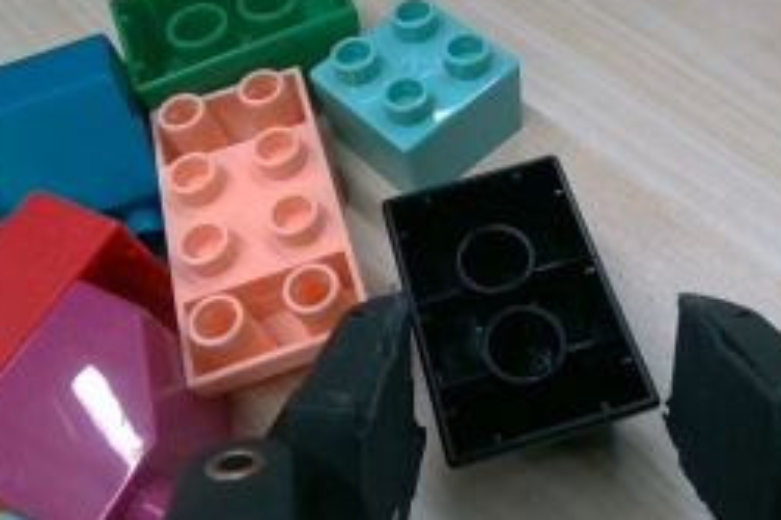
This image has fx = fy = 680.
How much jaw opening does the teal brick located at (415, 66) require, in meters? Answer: ~0.037 m.
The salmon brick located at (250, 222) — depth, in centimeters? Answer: ~12.2 cm.
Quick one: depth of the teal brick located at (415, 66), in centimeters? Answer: ~13.9 cm.
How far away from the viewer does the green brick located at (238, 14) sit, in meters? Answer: ~0.155 m.
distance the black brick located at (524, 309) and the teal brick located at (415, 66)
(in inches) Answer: ~2.7 in.
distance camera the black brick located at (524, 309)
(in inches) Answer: ~3.7 in.
